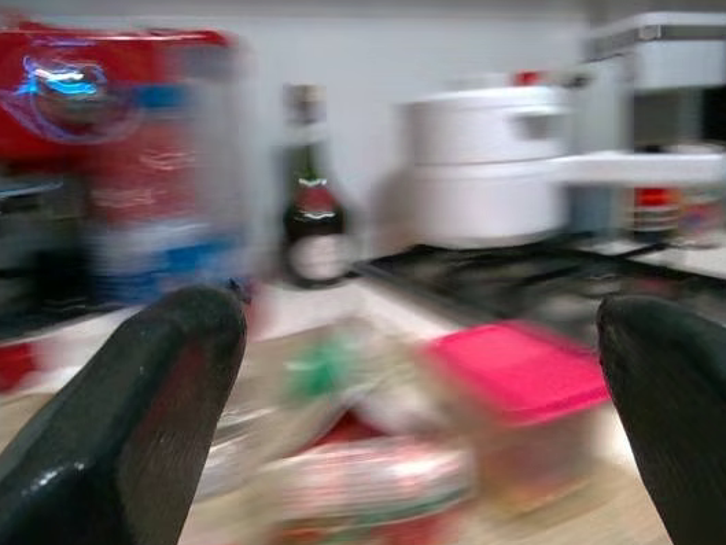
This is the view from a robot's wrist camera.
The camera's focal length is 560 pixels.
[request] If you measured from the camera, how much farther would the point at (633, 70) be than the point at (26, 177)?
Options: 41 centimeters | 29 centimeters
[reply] 41 centimeters
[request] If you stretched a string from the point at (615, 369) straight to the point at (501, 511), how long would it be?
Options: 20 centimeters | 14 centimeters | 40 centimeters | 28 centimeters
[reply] 20 centimeters
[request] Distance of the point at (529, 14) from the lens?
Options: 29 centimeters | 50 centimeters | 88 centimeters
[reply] 88 centimeters
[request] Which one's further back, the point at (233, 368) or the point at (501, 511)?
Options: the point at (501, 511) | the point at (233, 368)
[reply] the point at (501, 511)
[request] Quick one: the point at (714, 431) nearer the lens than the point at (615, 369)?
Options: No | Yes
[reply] Yes
